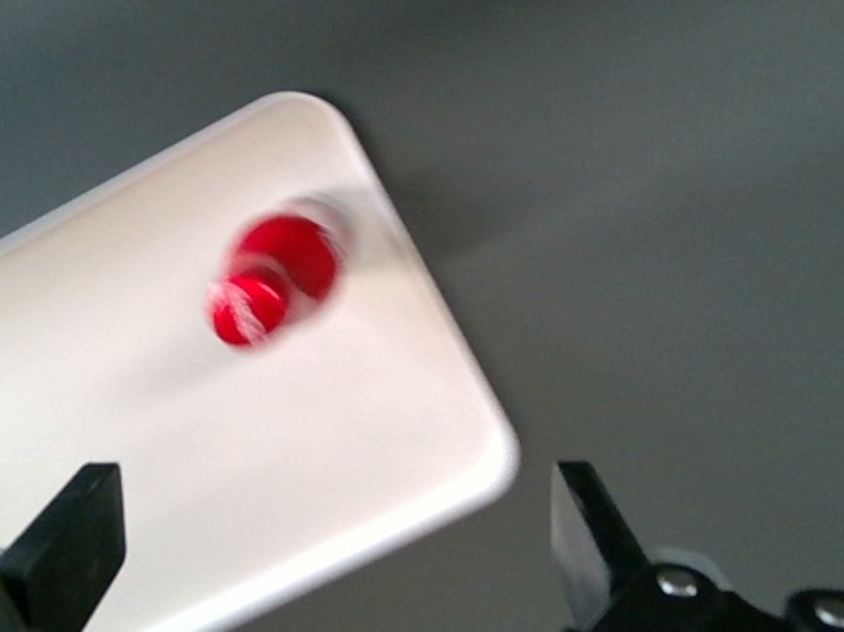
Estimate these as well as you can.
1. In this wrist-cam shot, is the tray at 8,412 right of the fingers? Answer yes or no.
no
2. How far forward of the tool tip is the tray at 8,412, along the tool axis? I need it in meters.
Around 0.270 meters forward.
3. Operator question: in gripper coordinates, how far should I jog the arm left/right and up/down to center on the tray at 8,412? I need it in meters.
It's 0.212 meters left and 0.095 meters down in the gripper's frame.
